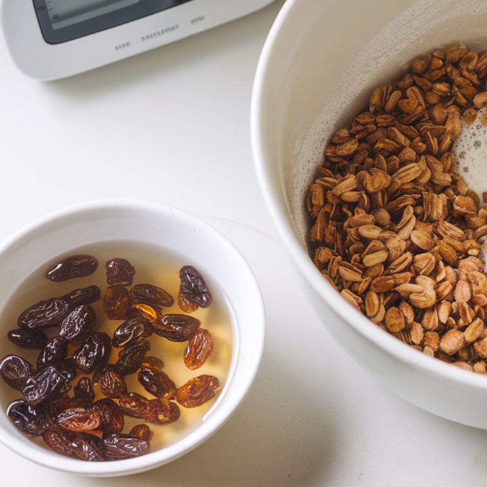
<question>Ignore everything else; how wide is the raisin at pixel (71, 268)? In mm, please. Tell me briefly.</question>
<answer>It's about 8 mm across.</answer>
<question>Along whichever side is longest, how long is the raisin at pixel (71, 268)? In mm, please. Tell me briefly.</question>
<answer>18 mm.</answer>
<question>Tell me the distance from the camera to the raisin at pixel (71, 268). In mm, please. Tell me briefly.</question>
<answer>About 372 mm from the camera.</answer>
